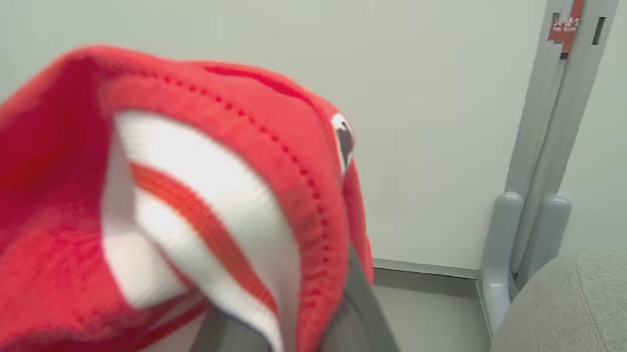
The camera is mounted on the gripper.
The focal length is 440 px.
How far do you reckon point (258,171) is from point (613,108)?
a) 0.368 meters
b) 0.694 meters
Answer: b
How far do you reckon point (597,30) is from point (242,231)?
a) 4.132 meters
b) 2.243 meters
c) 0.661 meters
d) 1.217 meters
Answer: c
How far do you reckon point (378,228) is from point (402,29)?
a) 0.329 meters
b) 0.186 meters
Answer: a
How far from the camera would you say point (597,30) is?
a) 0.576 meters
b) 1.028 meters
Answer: a
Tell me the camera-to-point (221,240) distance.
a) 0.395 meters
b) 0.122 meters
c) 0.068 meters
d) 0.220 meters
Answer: c
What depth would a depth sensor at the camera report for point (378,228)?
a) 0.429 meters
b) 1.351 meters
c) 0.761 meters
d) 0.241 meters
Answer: c
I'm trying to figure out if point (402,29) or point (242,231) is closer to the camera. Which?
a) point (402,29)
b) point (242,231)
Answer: b
